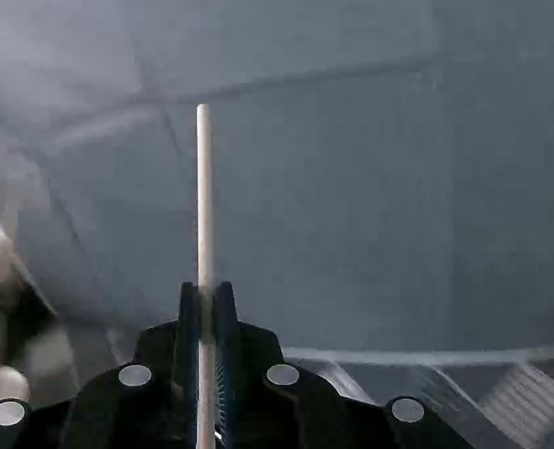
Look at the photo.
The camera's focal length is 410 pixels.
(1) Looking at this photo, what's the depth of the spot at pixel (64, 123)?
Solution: 0.349 m
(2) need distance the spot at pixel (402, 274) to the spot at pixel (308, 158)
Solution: 0.135 m
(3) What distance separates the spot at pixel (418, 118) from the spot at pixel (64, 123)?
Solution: 0.316 m
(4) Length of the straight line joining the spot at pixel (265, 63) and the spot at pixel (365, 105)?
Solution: 0.074 m
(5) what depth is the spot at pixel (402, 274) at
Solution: 0.348 m
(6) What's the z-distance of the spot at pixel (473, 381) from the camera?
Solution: 0.378 m
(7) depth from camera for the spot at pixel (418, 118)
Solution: 0.261 m
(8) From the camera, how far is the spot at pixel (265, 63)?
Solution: 0.265 m
